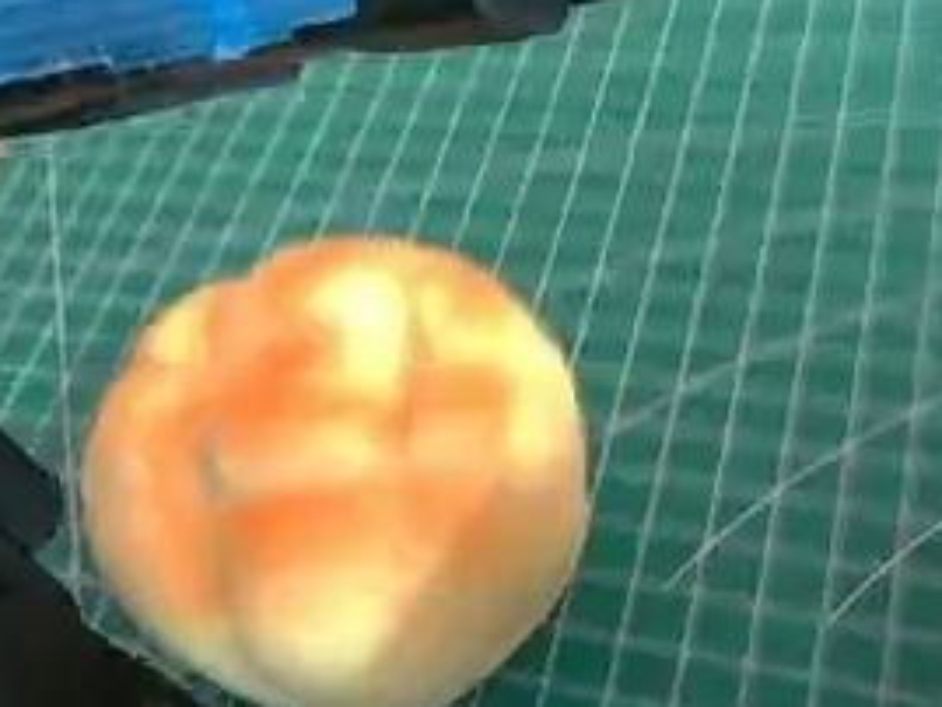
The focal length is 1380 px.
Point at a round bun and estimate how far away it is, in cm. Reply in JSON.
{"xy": [344, 474], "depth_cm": 18.9}
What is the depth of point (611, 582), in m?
0.22
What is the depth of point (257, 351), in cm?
20.4
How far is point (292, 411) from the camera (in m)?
0.20
